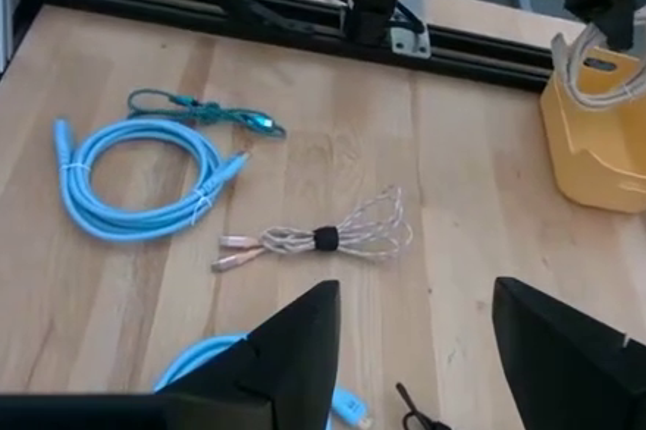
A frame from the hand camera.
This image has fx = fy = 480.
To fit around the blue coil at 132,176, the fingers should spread 5.4 inches.
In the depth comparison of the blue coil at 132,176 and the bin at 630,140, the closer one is the blue coil.
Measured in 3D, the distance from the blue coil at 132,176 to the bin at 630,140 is 23.1 inches.
